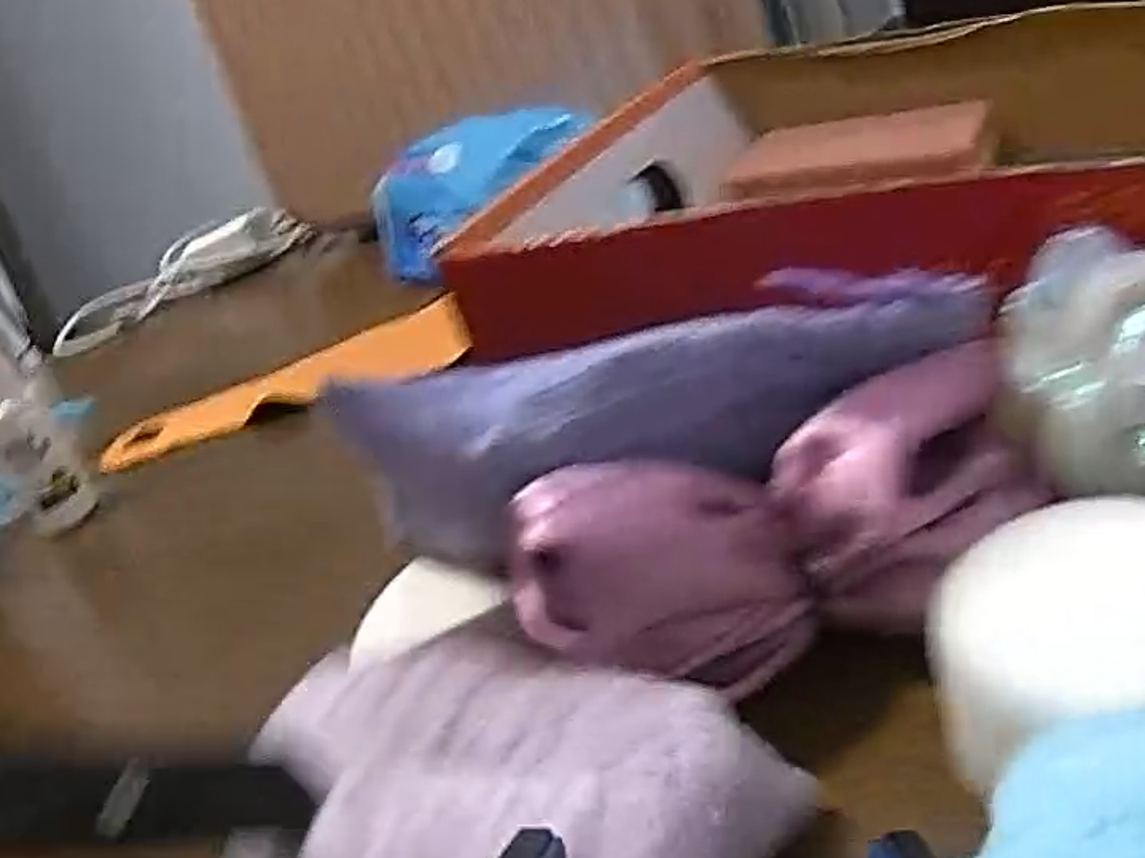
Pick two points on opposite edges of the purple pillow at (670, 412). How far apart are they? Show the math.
Actual size ≈ 13.3 cm
Edges: (379, 486), (989, 332)
Size in pixels = √((989 − 379)² + (486 − 332)²) = 629 px
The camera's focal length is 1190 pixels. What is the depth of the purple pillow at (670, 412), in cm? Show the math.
Depth = focal length × actual size ÷ size in pixels = 1190 × 13.3 ÷ 629 = 25.2 cm
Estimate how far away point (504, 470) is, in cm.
22.9
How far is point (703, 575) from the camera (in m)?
0.21
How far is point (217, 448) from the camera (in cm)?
46.3
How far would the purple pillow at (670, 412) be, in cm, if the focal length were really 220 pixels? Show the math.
Depth = focal length × actual size ÷ size in pixels = 220 × 13.3 ÷ 629 = 4.7 cm
